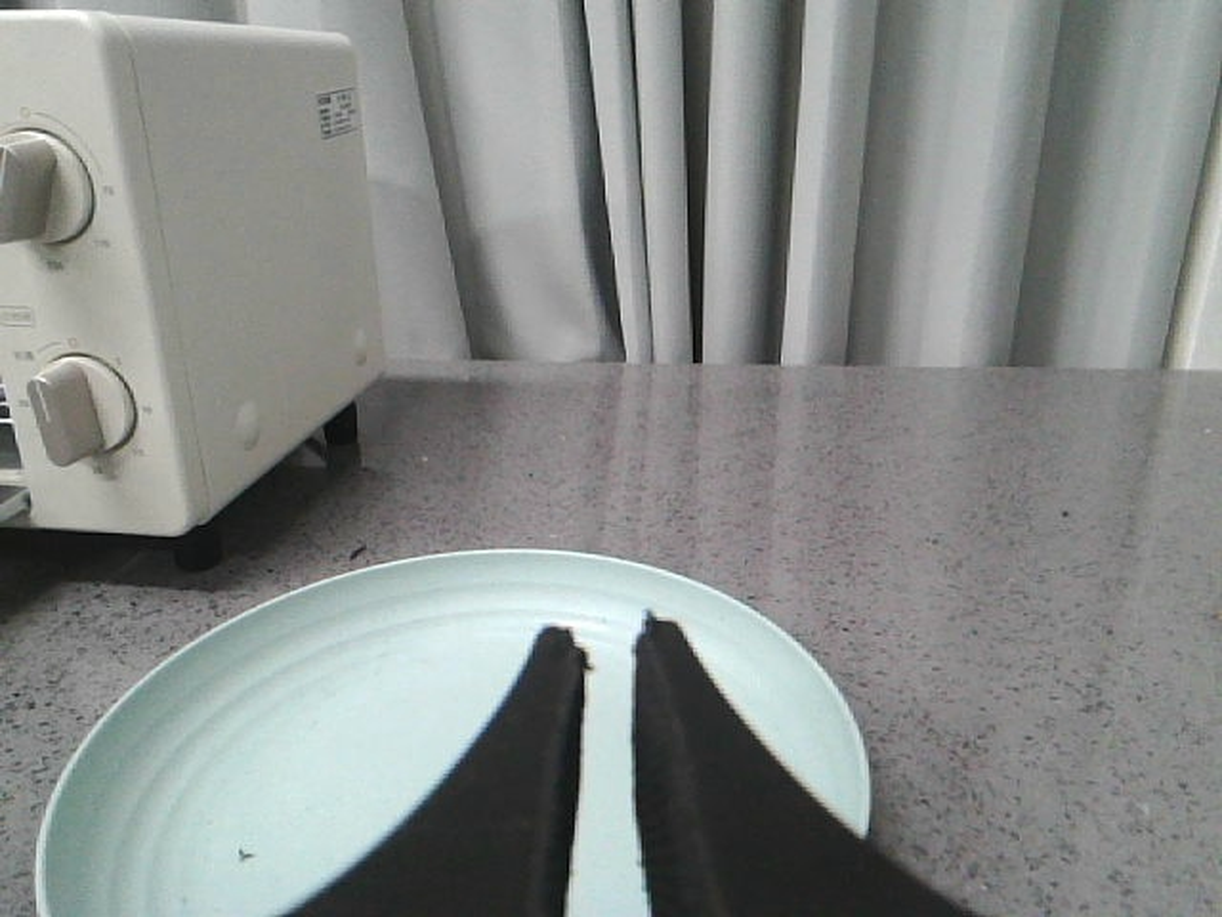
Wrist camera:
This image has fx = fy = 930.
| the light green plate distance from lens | 10.6 inches |
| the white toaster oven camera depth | 13.1 inches |
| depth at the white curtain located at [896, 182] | 25.4 inches |
